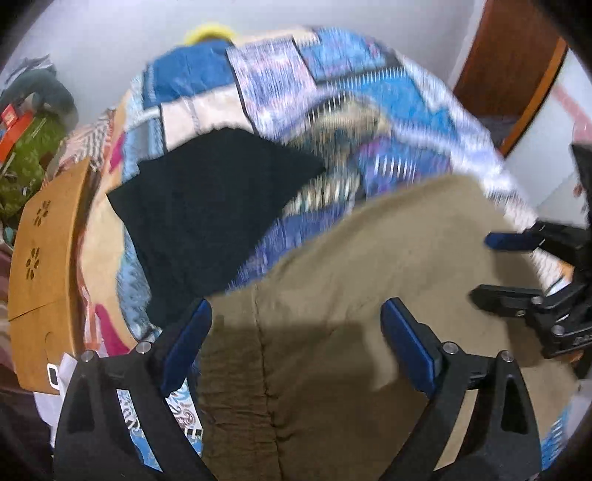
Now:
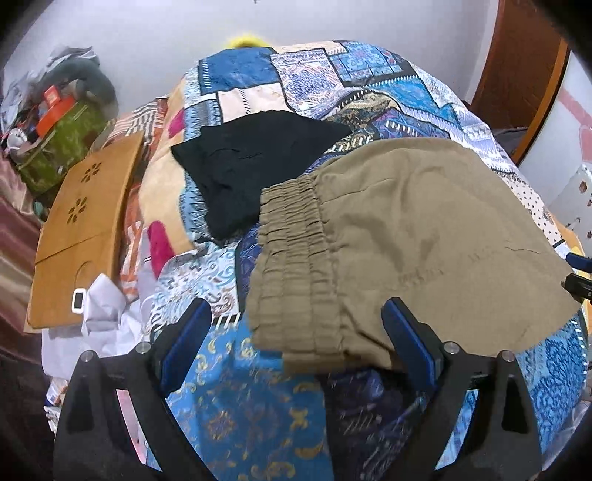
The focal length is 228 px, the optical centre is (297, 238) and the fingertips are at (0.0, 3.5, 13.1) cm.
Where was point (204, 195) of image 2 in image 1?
[144, 270]
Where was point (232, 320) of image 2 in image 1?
[198, 434]
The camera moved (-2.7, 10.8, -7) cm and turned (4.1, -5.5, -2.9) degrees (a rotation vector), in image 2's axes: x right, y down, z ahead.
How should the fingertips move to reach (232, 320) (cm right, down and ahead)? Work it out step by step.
Same point in image 1: (198, 434)
Lens distortion: too large to triangulate
Depth by eye ≈ 20.1 cm
Right of the camera ≈ -6.1 cm
Down from the camera ≈ 7.8 cm
Offset = (right, down, depth) - fingertips = (-6.1, 7.8, 20.1) - (0.0, 3.5, 13.1) = (-6.1, 4.3, 7.0) cm
Would closing now pinch that exact spot? no
